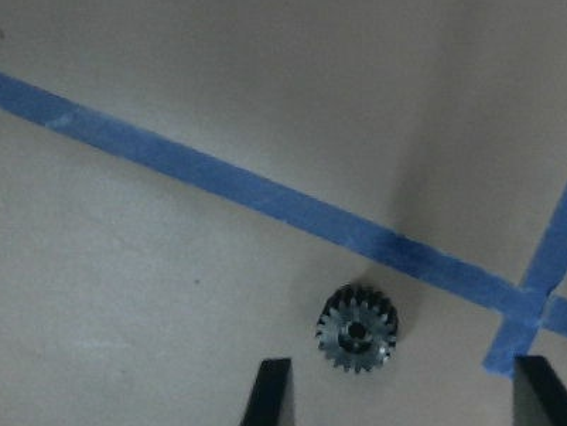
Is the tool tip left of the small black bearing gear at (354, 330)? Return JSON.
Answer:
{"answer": false}
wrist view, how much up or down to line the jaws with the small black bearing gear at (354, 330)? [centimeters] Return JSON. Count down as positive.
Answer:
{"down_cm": -0.8}
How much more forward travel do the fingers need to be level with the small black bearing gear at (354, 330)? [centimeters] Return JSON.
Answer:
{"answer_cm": 2.0}
